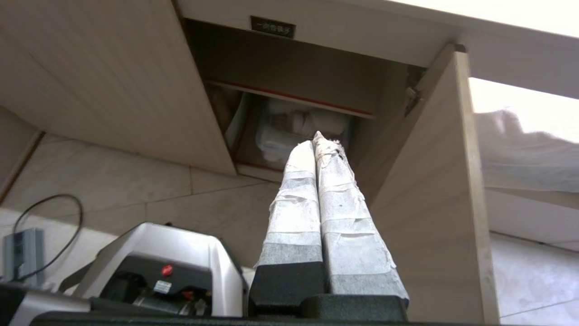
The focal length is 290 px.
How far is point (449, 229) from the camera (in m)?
0.33
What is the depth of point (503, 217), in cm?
99.8
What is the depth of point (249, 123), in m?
1.16
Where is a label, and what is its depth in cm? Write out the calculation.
Position in the image: (272, 26)
Endpoints: (250, 23), (294, 32)
Apparent span = √((294 - 250)² + (32 - 23)²) = 45 px
Real span ≈ 6.8 cm
Depth = focal length · real span / apparent span = 290 · 6.8 / 45 = 43.8 cm
